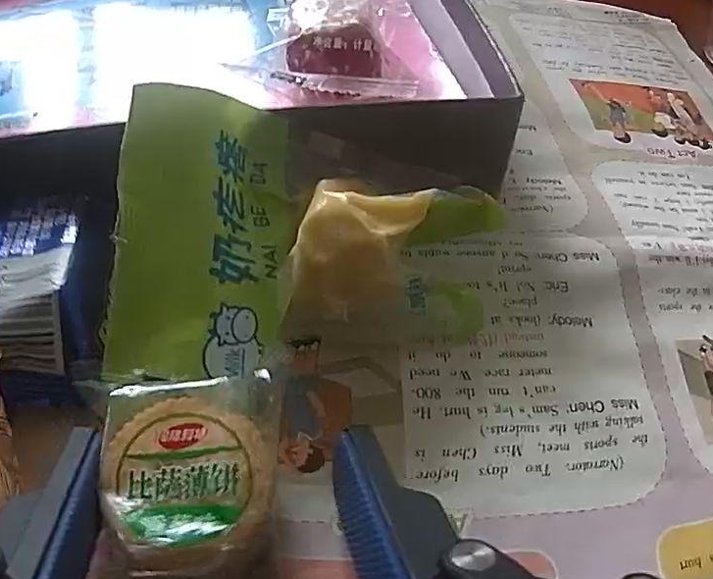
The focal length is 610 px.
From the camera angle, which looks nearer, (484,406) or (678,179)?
(484,406)

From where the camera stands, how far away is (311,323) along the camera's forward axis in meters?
0.142

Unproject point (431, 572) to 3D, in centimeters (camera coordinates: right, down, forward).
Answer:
(1.2, 3.9, 7.7)

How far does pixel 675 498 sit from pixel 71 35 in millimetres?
287

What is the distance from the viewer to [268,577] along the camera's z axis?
0.371 feet

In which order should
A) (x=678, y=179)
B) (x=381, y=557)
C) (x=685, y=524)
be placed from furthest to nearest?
(x=678, y=179) → (x=685, y=524) → (x=381, y=557)

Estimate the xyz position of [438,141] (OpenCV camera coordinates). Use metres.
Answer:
(0.023, -0.040, 0.160)

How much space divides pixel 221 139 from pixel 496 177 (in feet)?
0.276

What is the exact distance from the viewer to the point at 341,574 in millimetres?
115

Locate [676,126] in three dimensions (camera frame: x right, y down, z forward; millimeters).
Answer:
(141, -68, 228)

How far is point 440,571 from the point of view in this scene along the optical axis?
0.253 feet

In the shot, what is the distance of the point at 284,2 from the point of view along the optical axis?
257 mm

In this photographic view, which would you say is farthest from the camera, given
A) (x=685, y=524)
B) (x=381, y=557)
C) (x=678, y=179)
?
(x=678, y=179)

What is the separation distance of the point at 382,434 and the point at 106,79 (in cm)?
17.0

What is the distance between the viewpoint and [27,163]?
0.465 ft

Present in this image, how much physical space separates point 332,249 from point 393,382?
0.121 feet

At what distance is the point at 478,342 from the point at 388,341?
0.078 ft

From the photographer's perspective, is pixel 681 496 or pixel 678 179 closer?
pixel 681 496

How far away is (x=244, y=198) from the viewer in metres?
0.137

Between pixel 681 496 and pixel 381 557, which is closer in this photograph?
pixel 381 557

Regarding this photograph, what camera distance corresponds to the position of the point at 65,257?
0.129m

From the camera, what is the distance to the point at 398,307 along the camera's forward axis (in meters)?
0.142

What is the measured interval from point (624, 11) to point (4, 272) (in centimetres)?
33.6
